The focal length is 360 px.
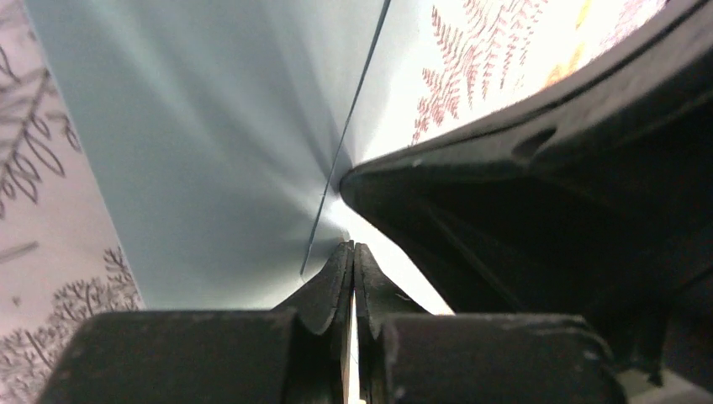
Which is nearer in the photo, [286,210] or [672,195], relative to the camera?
[672,195]

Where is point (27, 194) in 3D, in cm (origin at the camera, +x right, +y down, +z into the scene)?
(-6.3, -0.2, 6.8)

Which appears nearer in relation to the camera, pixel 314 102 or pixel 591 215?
pixel 591 215

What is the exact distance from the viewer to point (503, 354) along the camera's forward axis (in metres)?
0.031

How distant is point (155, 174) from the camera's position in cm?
8.2

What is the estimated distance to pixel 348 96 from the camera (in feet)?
0.378

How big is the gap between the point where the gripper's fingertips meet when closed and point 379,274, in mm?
46

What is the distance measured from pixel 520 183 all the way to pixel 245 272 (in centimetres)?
8.5

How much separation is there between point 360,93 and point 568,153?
0.256ft

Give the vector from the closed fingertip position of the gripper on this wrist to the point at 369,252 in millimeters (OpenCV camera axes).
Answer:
(6, -2, -21)

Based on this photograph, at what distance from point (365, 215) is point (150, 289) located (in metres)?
0.067

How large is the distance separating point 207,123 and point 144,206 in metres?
0.024

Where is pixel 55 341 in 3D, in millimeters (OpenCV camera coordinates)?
(-71, 32, 84)

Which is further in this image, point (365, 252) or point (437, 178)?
point (365, 252)

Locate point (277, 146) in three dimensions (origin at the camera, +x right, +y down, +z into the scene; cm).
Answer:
(-2.3, -1.7, 10.3)

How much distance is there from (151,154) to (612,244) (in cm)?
9.7

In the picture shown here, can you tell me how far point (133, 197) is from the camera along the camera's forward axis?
0.081 metres

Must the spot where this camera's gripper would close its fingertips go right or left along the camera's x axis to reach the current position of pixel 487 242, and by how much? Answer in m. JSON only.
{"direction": "right", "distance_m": 0.035}

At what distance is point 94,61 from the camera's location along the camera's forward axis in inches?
2.58

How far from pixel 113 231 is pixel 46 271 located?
0.014 m

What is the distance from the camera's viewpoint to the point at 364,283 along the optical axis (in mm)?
97

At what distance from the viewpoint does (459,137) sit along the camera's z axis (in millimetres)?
90

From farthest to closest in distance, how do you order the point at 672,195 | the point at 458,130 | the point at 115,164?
the point at 458,130 > the point at 115,164 > the point at 672,195

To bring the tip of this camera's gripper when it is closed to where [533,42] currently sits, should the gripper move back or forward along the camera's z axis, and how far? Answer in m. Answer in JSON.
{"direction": "forward", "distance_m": 0.052}

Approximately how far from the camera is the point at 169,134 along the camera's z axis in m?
0.080

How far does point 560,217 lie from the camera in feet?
0.240

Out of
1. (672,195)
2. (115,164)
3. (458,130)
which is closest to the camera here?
(672,195)
